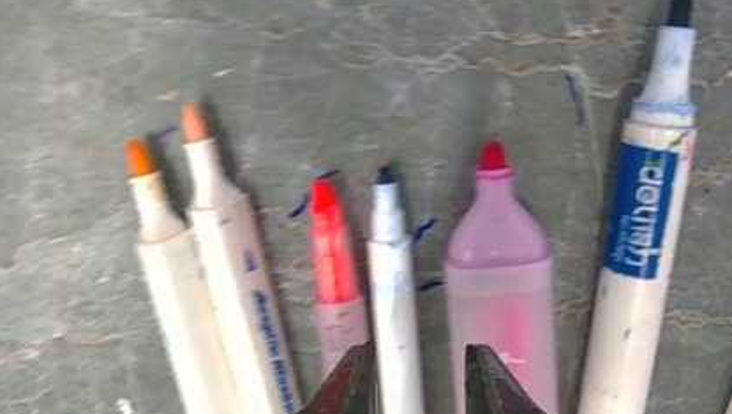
By my estimate, the bare pens at pixel (498, 289) are 158 millimetres from the camera.
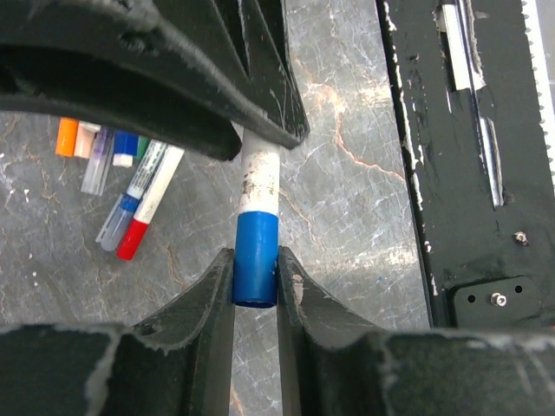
By my estimate, the orange cap at pixel (65, 137) is 261 millimetres from the camera.
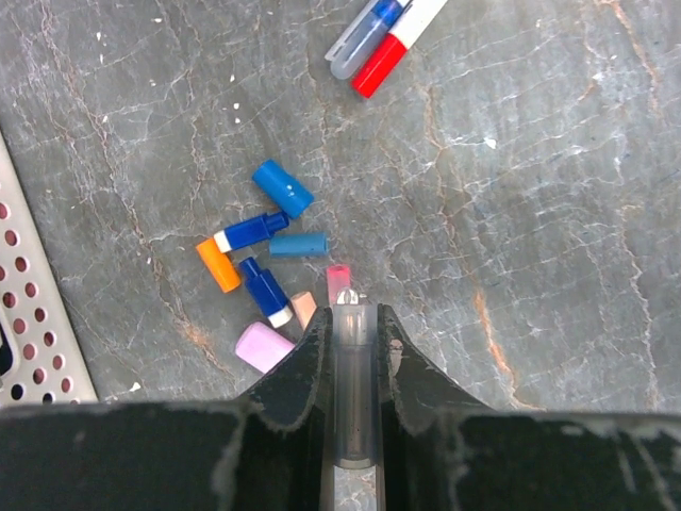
By my estimate, the spot at pixel (177, 69) is 239 millimetres from the camera.
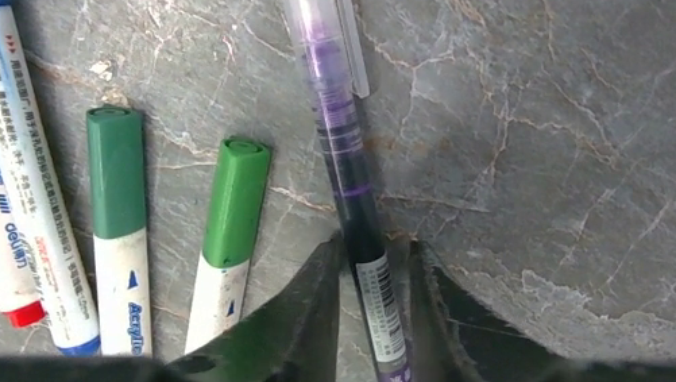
By my estimate, the purple pen at pixel (346, 158) is 135 millimetres from the camera.
